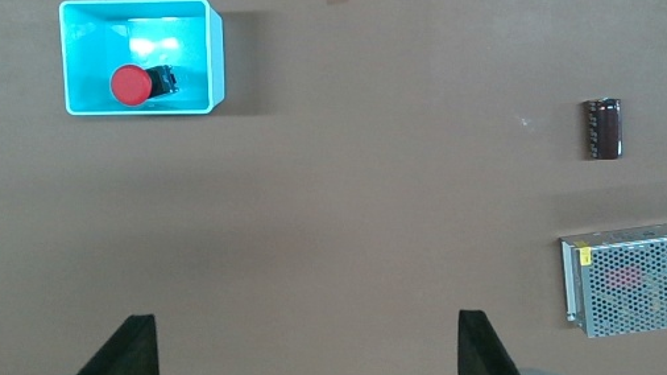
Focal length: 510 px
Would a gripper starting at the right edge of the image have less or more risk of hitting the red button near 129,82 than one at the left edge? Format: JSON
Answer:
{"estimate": "less"}
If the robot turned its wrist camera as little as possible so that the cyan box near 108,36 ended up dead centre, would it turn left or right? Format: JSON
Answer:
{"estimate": "left"}
